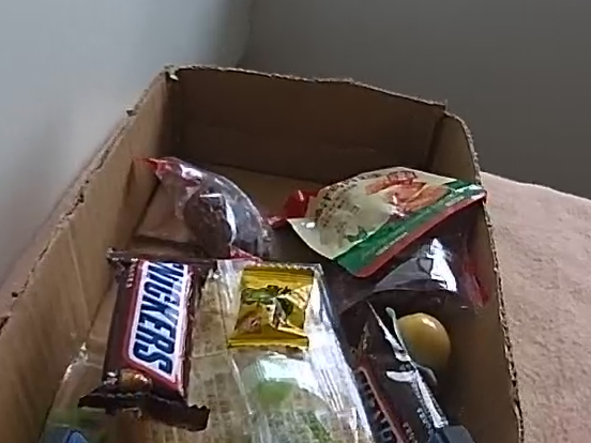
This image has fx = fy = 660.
In the camera image, is it false that the green-red pouch near 382,215 isn't on the yellow packet near 270,311's right?
a: no
b: yes
Answer: b
Suppose a straight sweep across the picture passes the yellow packet near 270,311 and then the gold ball near 425,338. Does it end on the left or right side?
a: left
b: right
Answer: b
In pixel coordinates with the origin at the top-left and y increasing downward, which has the larger y value: the yellow packet near 270,311 or the green-red pouch near 382,215?
a: the yellow packet
b: the green-red pouch
Answer: a
Scanning sideways across the image, starting from which edge, right or left, would the gold ball near 425,338 turn up later?
a: left
b: right
Answer: a
